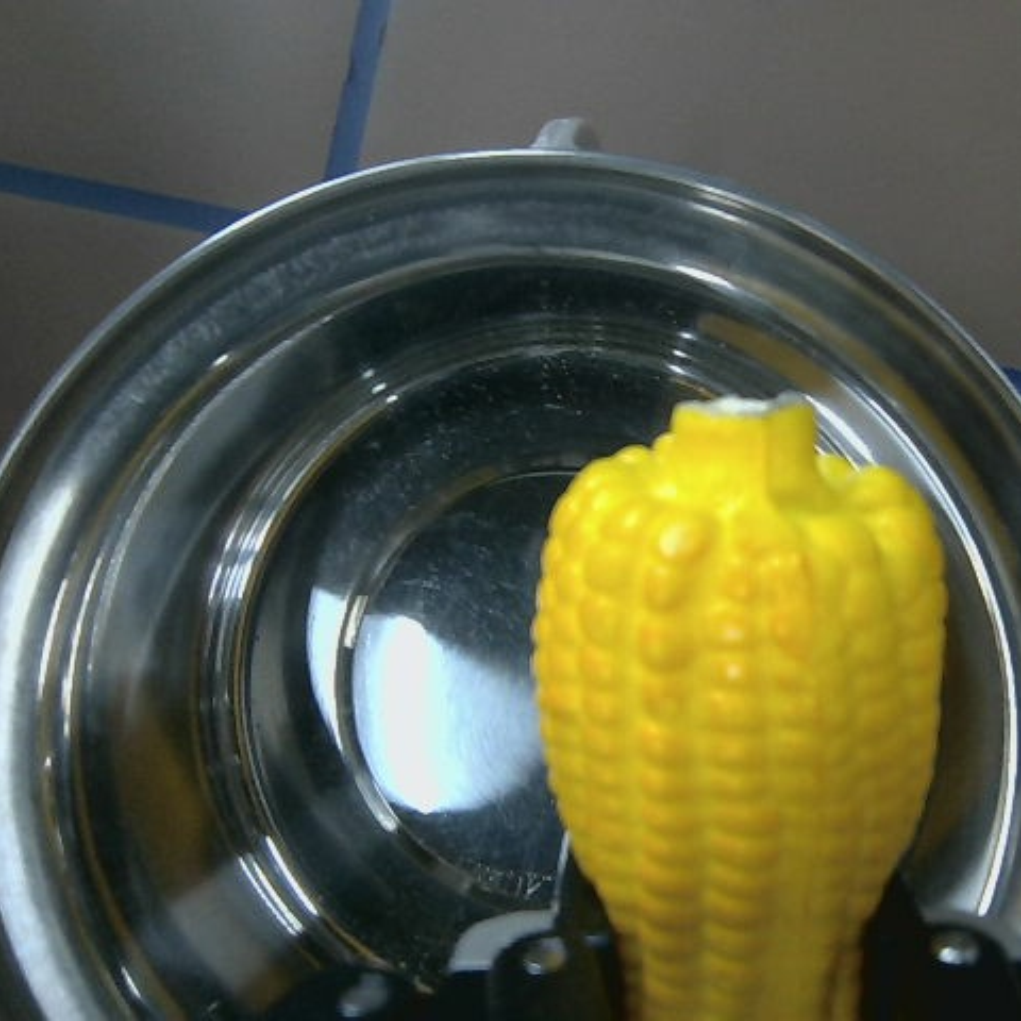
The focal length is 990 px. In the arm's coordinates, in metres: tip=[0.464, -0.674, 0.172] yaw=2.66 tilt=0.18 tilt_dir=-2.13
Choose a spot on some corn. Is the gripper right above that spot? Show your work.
Corn: at (739, 626)
Going straight down, the gripper lands at: (720, 869)
Gap right in the image: about 0.000 m
Gap up in the image: about 0.041 m
Image right, in the arm's axes = (cos(yaw), sin(yaw)) = (cos(2.66), sin(2.66)) = (-0.886, 0.463)
Image up, in the arm's axes = (-sin(yaw), cos(yaw)) = (-0.463, -0.886)
Move = gap right * image right + gap up * image up = 0.000 * (-0.886, 0.463) + 0.041 * (-0.463, -0.886) = (-0.019, -0.036) m
Goal = tip + move = (0.464, -0.674) + (-0.019, -0.036) = (0.445, -0.710) m
Length of the move = sqrt((-0.019)^2 + (-0.036)^2) = 0.041 m
Lined up (within 0.02 m)? 0.041 >= 0.02, so no
